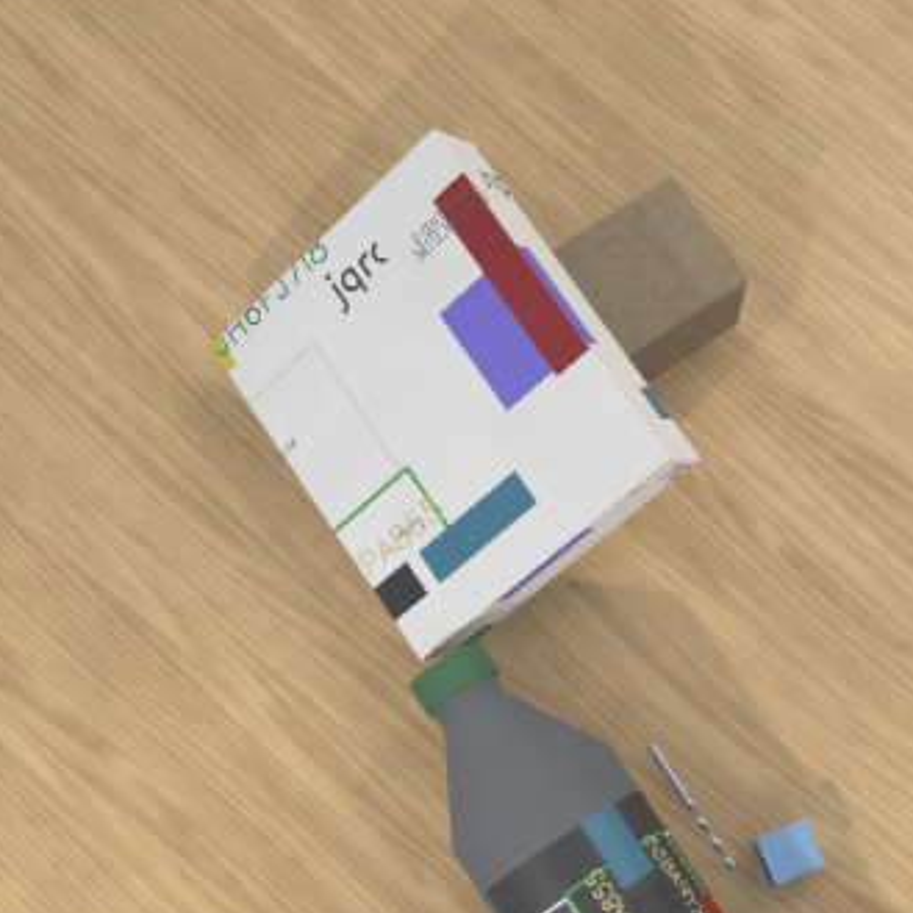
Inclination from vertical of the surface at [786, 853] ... 90°
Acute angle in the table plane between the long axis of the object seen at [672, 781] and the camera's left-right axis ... 58°
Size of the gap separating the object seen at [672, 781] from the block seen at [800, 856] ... 0.9 cm
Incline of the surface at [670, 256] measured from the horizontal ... 0°
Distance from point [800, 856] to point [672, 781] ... 5.5 cm
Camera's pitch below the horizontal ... 73°
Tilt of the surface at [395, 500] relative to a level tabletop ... 27°
